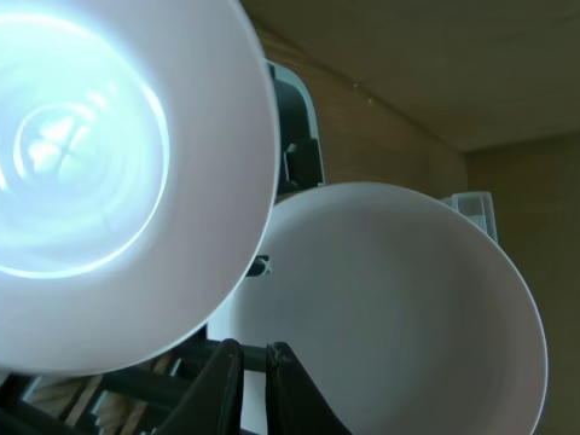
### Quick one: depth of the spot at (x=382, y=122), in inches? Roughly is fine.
around 26 in

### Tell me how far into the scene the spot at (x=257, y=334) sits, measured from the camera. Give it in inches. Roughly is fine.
around 10 in

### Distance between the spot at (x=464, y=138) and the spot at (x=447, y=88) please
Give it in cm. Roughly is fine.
around 41 cm

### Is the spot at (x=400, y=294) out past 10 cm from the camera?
yep

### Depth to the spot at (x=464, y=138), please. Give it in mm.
around 1000 mm

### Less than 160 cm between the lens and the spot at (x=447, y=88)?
yep

